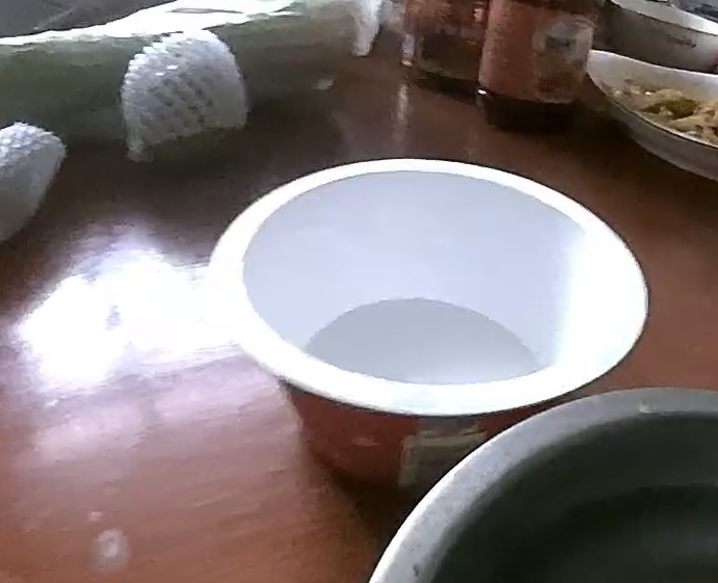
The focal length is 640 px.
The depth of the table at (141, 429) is 19 cm.
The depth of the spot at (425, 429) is 14 cm.
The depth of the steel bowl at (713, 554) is 12 cm.
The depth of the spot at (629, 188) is 31 cm.
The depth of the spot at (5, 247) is 28 cm.
